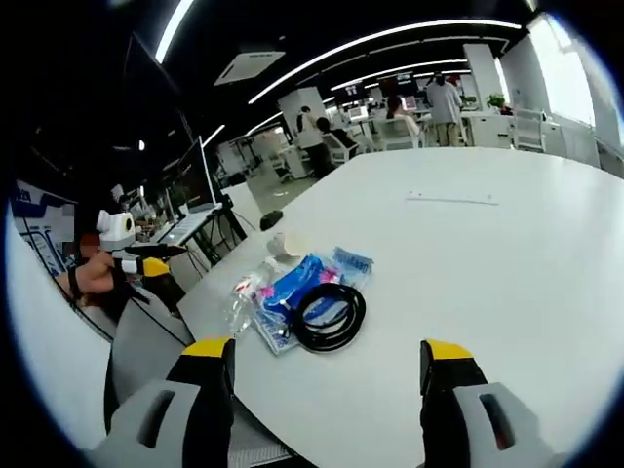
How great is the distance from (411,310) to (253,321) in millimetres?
272

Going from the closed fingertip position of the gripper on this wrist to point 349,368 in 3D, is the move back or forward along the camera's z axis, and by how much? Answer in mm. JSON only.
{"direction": "forward", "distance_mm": 95}

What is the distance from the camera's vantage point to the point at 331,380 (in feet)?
0.71

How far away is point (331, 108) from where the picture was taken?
12.148 feet

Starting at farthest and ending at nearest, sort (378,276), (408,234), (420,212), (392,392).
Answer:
1. (420,212)
2. (408,234)
3. (378,276)
4. (392,392)

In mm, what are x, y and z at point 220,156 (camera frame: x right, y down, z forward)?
(-2416, -2095, 4160)

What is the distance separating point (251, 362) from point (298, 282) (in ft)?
0.52

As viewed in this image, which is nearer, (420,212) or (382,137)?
(420,212)

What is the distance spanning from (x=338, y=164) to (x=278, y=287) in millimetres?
2960

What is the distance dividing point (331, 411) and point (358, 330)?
4.58 inches

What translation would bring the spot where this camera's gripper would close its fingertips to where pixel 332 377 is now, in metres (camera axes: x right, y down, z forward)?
(0.002, 0.110, 0.090)

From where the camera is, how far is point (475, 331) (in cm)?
18.8

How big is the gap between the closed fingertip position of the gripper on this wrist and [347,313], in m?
0.16

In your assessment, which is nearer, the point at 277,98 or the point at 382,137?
the point at 382,137

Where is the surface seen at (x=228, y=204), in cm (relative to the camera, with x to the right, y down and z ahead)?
(-33.3, -14.3, 67.0)

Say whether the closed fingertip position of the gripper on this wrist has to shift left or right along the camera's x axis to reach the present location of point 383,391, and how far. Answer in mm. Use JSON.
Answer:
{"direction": "right", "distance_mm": 58}

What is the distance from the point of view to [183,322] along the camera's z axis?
0.42 m

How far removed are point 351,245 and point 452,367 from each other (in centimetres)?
37.7

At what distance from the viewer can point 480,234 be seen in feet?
1.02

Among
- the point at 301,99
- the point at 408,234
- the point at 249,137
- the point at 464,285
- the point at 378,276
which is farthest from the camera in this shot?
the point at 249,137

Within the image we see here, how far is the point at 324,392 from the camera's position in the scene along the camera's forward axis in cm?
20.4

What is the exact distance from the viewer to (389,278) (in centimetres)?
32.3

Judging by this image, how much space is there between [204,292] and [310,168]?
3802mm

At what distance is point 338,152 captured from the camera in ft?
9.30

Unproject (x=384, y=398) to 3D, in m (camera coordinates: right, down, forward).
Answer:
(0.069, 0.170, 0.174)

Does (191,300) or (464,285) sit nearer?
(464,285)

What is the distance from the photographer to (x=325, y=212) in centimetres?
62.4
